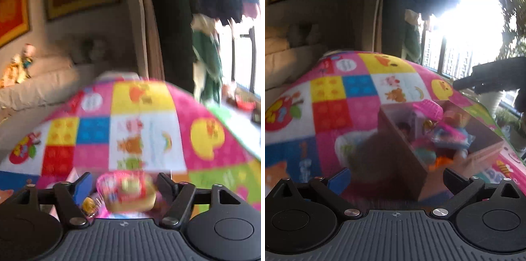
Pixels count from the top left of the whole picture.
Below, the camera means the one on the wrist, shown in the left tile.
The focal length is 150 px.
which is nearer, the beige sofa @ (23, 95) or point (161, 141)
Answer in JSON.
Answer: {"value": "point (161, 141)"}
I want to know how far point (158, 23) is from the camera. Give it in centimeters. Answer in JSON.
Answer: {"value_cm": 73.3}
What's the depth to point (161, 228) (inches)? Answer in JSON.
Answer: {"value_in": 2.0}
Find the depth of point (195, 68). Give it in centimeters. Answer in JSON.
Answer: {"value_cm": 123.1}
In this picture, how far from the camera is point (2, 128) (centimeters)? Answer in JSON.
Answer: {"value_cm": 93.2}
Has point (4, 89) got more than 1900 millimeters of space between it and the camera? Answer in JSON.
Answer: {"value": false}
